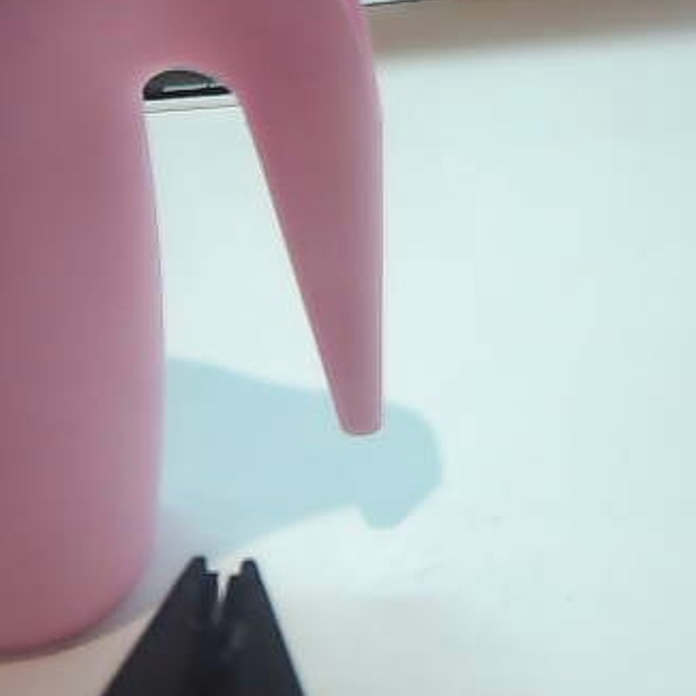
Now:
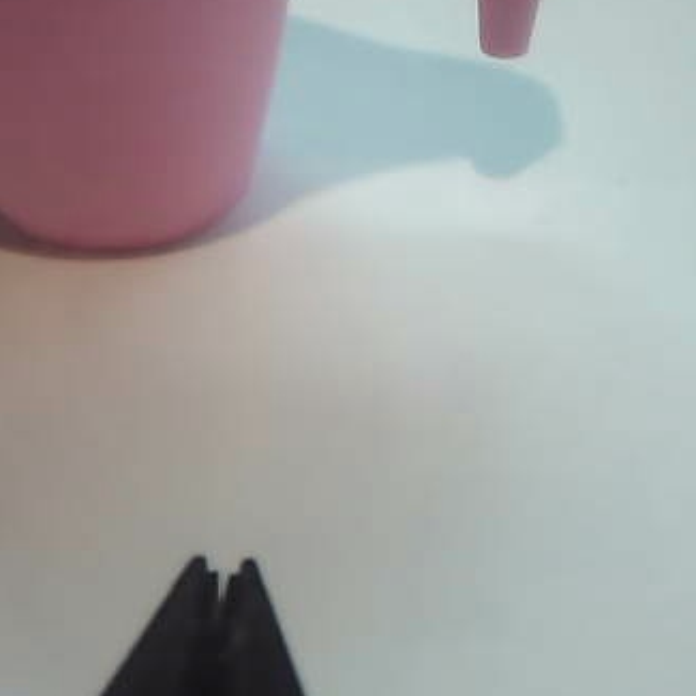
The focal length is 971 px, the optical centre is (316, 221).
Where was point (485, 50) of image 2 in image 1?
[344, 425]
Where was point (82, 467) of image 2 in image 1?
out of view
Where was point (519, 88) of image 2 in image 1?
[401, 423]
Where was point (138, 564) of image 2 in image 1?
out of view
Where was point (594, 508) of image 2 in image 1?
out of view
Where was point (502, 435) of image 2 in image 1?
out of view
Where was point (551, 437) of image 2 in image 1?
out of view
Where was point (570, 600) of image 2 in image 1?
out of view
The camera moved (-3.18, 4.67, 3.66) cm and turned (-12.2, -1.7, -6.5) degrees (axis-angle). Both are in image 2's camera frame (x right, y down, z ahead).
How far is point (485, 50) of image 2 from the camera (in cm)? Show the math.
Match in image 1: (344, 425)
Lens distortion: small
Without the rotation = (344, 425) rotated by (12.2, 1.7, 6.5) degrees = (361, 219)
Shift in y = 219 - 50 = 169 px
Pixels from centre = 219 - 221 = -2 px
Depth = (focal length * move down - pixels from centre * move ahead) / shift = (971 * 4.67 - (-2) * 3.66) / 169 = (4534.57 - (-7.32)) / 169 = 4541.89 / 169 = 26.9 cm
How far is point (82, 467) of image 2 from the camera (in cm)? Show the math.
Match in image 1: out of view, so can't triangulate
Depth: about 23.9 cm
